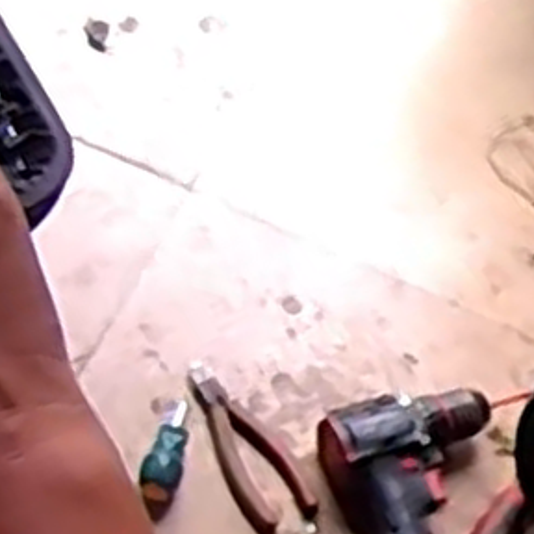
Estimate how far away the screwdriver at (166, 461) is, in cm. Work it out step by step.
Edge pixels: (185, 401), (148, 512)
Actual size across the view ≈ 9.2 cm
Apparent size = sqrt((185 - 148)^2 + (512 - 401)^2) = 117 px
Focal length ≈ 1290 px
Depth = focal length * actual size / apparent size = 1290 * 9.2 / 117 = 101.4 cm
